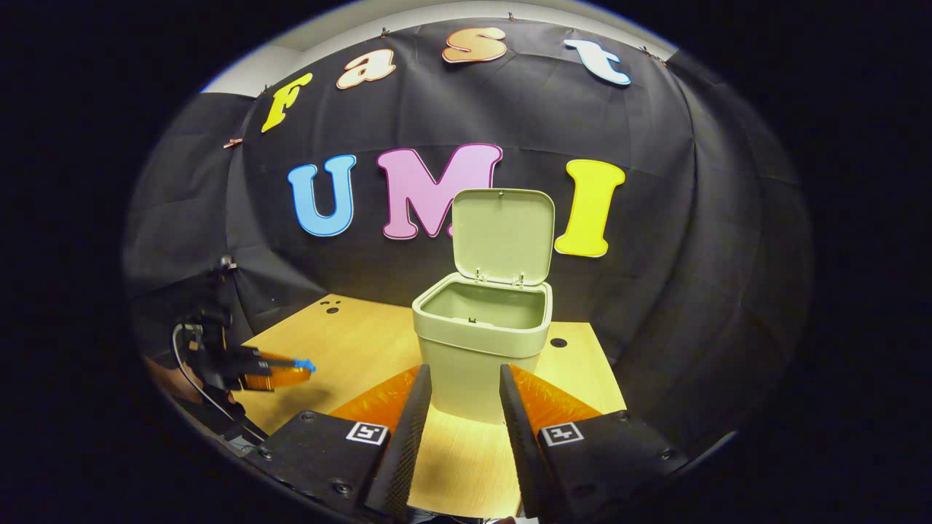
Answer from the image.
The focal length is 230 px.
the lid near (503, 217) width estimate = 19.5 cm
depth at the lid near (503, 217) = 41.7 cm
